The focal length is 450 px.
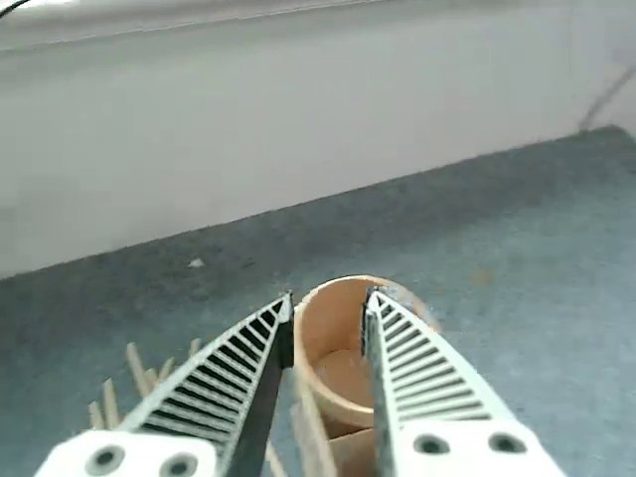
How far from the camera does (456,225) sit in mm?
528

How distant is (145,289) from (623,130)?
69.7 centimetres

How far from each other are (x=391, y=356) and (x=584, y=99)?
2.147 feet

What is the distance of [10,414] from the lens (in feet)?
1.198

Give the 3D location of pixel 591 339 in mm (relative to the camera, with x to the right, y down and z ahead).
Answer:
(267, 98, 438)

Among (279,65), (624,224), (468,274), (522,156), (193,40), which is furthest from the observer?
(522,156)

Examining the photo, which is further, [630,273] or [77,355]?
[630,273]

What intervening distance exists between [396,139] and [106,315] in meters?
0.360

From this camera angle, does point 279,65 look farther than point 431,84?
No

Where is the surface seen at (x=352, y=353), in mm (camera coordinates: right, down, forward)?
(24, 79, 307)

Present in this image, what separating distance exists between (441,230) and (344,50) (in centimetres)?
23.0

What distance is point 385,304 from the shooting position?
0.404ft

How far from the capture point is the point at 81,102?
35.4 centimetres

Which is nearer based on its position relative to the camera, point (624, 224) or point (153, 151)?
point (153, 151)

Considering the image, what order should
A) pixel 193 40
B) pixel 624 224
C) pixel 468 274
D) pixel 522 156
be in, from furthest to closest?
pixel 522 156
pixel 624 224
pixel 468 274
pixel 193 40

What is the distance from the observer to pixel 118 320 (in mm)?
425

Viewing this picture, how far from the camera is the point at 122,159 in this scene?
0.405 metres

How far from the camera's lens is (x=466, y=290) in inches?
18.41

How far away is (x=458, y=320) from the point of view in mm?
444

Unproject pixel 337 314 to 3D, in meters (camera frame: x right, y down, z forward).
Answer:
(0.012, 0.046, 0.268)

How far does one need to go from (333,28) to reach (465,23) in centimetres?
14.6

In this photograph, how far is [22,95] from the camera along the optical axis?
33.2 cm

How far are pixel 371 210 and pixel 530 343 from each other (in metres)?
0.220
